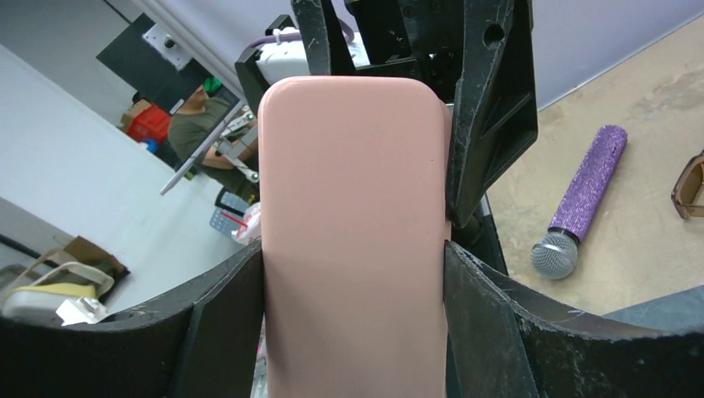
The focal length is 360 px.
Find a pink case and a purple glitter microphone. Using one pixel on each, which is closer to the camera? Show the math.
Pink case: at (355, 130), depth ≈ 13.1 cm
Purple glitter microphone: at (553, 256), depth ≈ 42.5 cm
Compare the depths: 13.1 < 42.5
Closer to the camera: pink case
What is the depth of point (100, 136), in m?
2.553
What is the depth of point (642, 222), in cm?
42.1
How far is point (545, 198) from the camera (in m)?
0.545
